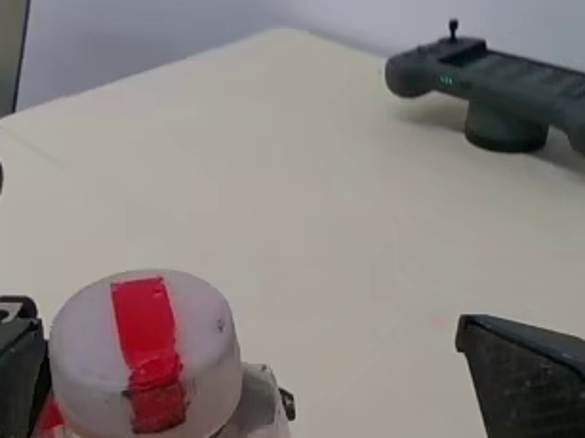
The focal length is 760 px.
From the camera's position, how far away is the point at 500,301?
0.469 m

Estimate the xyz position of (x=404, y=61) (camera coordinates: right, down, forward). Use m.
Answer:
(0.094, -0.135, 0.681)

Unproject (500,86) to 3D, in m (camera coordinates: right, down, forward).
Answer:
(0.161, -0.103, 0.631)

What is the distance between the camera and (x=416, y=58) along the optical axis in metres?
0.679

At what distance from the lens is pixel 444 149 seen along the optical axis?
0.656m

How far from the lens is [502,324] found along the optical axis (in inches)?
3.99

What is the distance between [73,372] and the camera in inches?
5.43

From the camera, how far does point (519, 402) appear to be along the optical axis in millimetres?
92

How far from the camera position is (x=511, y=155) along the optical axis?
2.119 feet

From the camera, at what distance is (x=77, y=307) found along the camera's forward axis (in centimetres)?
15.1

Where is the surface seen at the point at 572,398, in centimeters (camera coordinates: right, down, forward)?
(2.8, 1.9, 8.0)

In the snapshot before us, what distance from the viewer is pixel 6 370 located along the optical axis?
0.082 metres
